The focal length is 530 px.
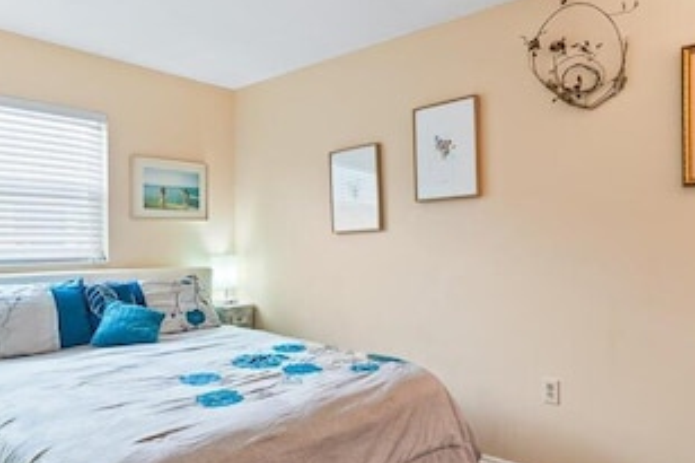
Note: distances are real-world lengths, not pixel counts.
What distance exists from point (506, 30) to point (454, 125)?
54 cm

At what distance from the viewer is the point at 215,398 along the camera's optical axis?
1.89 m

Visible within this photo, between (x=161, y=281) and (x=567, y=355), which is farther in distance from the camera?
(x=161, y=281)

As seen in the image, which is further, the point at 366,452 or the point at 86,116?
the point at 86,116

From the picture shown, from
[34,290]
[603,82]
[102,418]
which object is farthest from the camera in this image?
[34,290]

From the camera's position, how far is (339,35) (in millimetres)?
3275

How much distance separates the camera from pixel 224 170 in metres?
4.34

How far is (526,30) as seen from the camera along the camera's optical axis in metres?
2.73

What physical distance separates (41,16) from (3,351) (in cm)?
180

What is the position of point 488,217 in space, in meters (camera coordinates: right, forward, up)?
(0.76, 2.85, 0.07)

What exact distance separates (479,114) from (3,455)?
2.55 meters

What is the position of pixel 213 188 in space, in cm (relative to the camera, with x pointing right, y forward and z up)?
(-105, 425, 33)

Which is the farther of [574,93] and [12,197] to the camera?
[12,197]

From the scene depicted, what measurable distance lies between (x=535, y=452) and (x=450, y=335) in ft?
2.44

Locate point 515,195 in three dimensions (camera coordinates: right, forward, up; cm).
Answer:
(88, 275, 18)

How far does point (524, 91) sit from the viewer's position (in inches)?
108

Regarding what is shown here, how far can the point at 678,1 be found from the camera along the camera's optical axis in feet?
7.49

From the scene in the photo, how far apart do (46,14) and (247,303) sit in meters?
2.30

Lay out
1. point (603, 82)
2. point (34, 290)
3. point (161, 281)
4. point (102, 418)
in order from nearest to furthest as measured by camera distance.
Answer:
point (102, 418)
point (603, 82)
point (34, 290)
point (161, 281)

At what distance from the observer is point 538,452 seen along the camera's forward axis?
8.64 feet

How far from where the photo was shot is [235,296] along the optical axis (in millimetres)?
4344

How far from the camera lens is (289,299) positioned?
395 cm

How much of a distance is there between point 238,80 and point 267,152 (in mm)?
599
